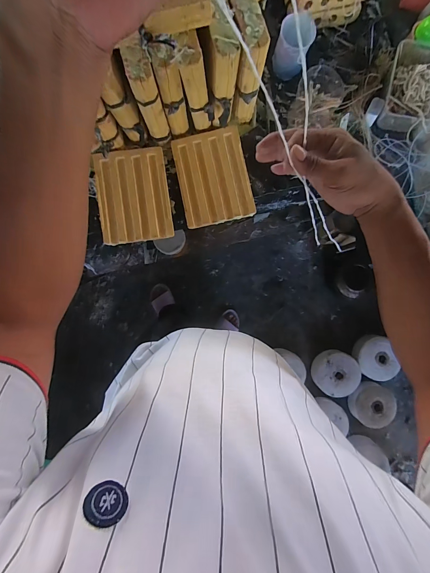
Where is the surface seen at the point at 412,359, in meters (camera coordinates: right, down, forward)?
(0.237, 0.087, 0.333)

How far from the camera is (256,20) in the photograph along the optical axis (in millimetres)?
477

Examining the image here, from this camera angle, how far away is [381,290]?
1.177 ft

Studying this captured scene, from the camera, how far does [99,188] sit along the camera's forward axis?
2.155 ft

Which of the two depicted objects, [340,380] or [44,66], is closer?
[44,66]

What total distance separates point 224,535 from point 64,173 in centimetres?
27.1

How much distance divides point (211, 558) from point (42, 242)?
0.801 feet

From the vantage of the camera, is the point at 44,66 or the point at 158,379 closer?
the point at 44,66

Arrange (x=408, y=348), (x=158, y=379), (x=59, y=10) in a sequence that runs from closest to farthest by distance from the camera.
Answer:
(x=59, y=10) → (x=158, y=379) → (x=408, y=348)

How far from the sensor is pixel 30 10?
0.156 m

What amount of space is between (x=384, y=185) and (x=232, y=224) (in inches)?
33.46

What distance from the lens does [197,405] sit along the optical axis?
260 millimetres

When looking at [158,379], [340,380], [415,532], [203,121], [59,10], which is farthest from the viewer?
[340,380]

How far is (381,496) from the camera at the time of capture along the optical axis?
208 millimetres

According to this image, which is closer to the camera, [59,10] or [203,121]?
[59,10]

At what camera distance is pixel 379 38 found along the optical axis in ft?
2.286

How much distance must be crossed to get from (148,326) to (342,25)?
4.272 ft

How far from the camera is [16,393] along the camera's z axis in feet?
0.677

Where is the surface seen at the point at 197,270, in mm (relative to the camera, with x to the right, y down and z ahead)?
(-89, -80, 1426)

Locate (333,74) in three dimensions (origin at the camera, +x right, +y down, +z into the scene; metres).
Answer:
(0.294, -0.526, 0.685)

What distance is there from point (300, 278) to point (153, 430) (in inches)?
52.85

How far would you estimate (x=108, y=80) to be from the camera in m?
0.485

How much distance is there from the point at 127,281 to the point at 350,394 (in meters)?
1.267
